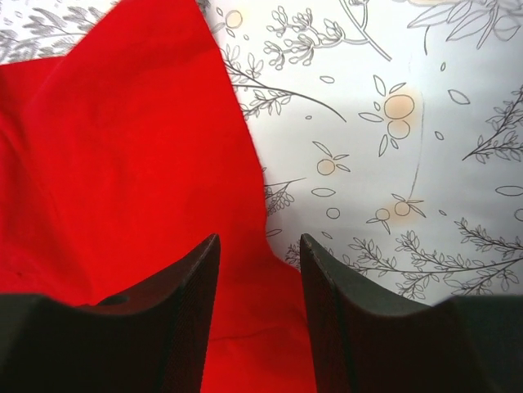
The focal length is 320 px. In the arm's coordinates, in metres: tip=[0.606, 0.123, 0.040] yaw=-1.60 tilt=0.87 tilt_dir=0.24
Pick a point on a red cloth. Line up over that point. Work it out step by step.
Red cloth: at (129, 160)
Going straight down, the gripper lands at: (270, 235)
Error right in the image: about -0.084 m
Error up in the image: about 0.041 m
Image right, in the arm's axes = (cos(yaw), sin(yaw)) = (cos(-1.60), sin(-1.60)) = (-0.029, -1.000)
Image up, in the arm's axes = (-sin(yaw), cos(yaw)) = (1.000, -0.029)
Move = error right * image right + error up * image up = -0.084 * (-0.029, -1.000) + 0.041 * (1.000, -0.029) = (0.043, 0.083) m
New position = tip + move = (0.606, 0.123) + (0.043, 0.083) = (0.649, 0.206) m
Length of the move = sqrt(0.043^2 + 0.083^2) = 0.093 m
Already lined up (within 0.02 m)? 0.093 >= 0.02, so no
